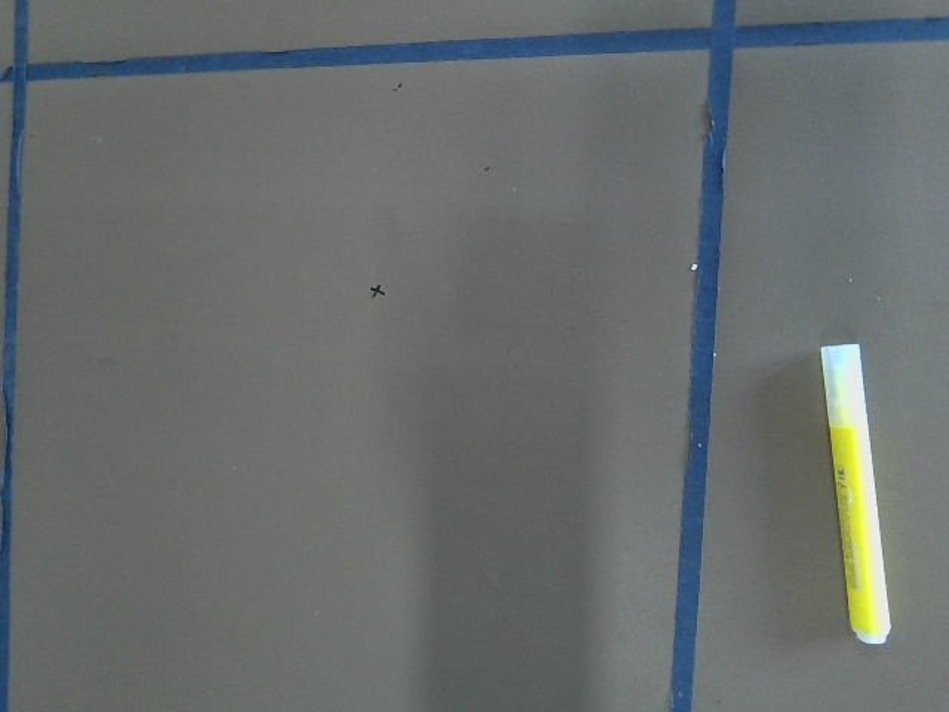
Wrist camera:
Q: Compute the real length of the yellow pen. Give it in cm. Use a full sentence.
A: The maximum extent of the yellow pen is roughly 13.2 centimetres.
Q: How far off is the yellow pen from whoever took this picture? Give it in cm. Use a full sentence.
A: The yellow pen lies at roughly 30.3 centimetres from the camera.
